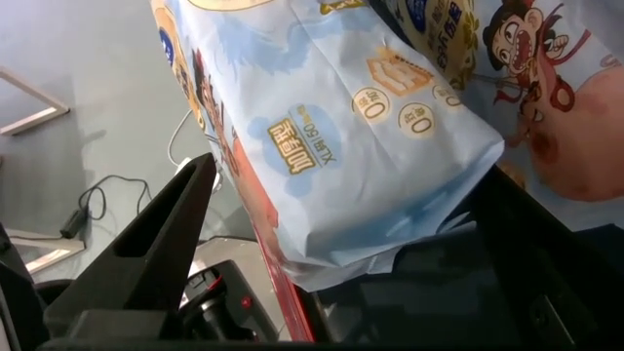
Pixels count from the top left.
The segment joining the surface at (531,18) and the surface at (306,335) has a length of 184 mm.
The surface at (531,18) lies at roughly 112 mm from the camera.
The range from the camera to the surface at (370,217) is 86 mm.
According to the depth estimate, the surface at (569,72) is 105 mm from the camera.
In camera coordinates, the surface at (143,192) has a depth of 1295 mm.
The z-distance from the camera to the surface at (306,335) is 184 mm.
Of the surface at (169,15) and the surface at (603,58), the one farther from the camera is the surface at (169,15).
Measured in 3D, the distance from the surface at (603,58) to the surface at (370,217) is 87 mm.
